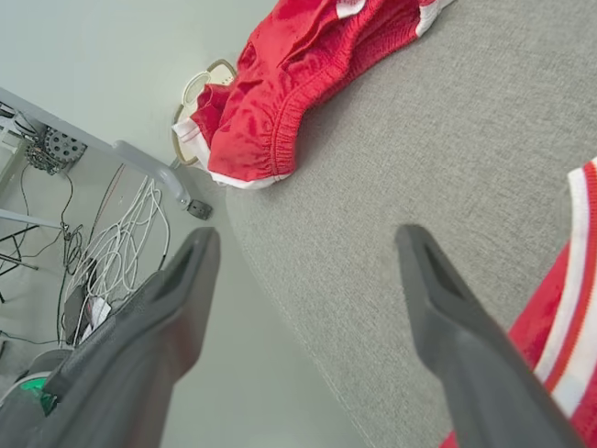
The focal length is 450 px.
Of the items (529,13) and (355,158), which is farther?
(355,158)

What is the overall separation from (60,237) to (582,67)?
1.76 m

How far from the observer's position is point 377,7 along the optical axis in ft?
0.86

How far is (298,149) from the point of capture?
1.139ft

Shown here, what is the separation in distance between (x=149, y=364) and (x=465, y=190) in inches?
7.17

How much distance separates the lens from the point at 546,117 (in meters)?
0.20

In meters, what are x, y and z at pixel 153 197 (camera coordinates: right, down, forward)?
(-0.394, -0.072, 1.230)

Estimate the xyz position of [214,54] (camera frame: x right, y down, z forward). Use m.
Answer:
(-0.203, -0.411, 1.076)

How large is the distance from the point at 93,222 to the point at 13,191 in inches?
41.37

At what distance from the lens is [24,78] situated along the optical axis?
2.988 ft

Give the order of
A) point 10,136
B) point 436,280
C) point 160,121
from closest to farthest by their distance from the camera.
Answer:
point 436,280 → point 160,121 → point 10,136

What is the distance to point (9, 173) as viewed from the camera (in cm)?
217.0

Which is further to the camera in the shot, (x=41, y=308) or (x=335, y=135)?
(x=41, y=308)

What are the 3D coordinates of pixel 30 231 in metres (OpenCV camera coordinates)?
(-1.125, 0.033, 1.883)

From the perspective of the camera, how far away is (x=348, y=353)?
26.5cm

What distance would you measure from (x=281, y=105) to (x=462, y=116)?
12.2 cm

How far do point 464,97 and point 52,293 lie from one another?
1552mm

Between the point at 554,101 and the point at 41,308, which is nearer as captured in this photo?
the point at 554,101

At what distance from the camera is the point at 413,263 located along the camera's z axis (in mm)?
96

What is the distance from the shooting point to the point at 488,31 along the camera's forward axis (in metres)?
0.24

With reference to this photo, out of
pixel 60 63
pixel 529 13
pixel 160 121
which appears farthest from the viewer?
pixel 160 121

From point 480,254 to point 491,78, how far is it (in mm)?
91

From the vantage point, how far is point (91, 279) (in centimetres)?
129.7
